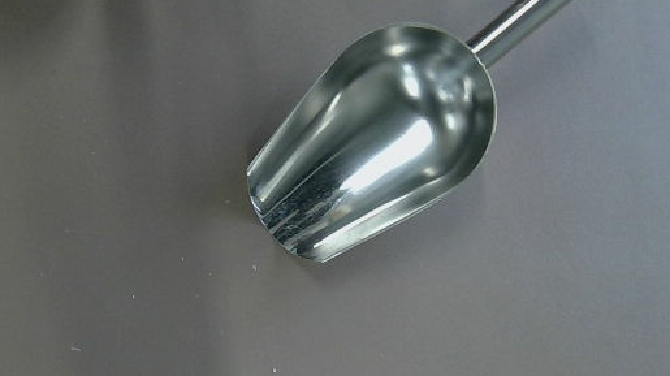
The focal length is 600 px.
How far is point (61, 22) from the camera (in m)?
0.365
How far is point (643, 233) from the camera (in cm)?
36.1
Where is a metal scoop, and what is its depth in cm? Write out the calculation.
Pixel: (394, 126)
Opposite edges: (387, 28), (492, 133)
Size in the image = √((492 - 387)² + (133 - 28)²) = 148 px
Real size ≈ 8.1 cm
Distance from the camera = focal length × real size / size in the image = 600 × 8.1 / 148 = 32.8 cm
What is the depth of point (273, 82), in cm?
36.4
